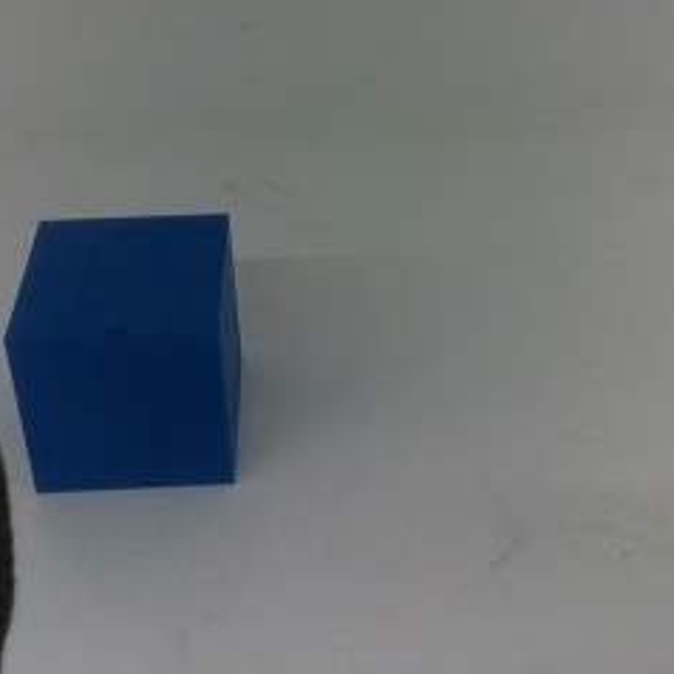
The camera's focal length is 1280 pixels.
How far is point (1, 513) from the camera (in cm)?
11.3
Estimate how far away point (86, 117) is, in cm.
49.1
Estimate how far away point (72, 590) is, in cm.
29.6
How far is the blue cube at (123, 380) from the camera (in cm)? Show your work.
Real size ≈ 6.8 cm
Edge pixels: (116, 220), (128, 489)
Size in pixels = √((128 - 116)² + (489 - 220)²) = 269 px
Distance = focal length × real size / size in pixels = 1280 × 6.8 / 269 = 32.4 cm
